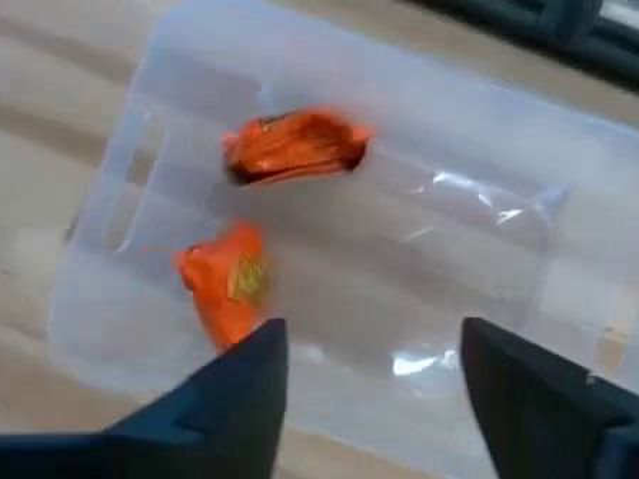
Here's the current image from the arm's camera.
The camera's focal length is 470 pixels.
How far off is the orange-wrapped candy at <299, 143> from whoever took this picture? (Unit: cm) The depth is 21 centimetres.
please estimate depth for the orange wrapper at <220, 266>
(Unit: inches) Roughly 7 inches.
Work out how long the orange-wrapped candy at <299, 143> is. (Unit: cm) It measures roughly 7 centimetres.
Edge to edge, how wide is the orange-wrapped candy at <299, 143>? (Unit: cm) 3 centimetres, roughly.
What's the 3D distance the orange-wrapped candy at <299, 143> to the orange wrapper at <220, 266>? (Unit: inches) 3 inches
